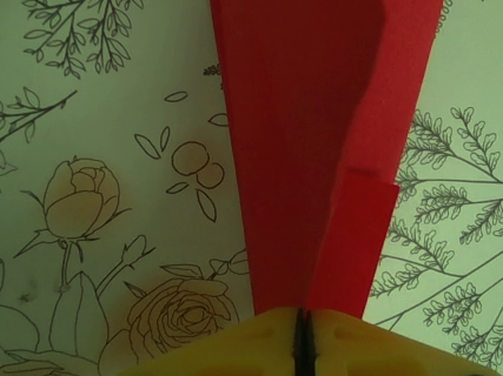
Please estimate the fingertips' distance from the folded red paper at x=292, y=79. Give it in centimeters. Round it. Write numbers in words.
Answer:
Six centimetres
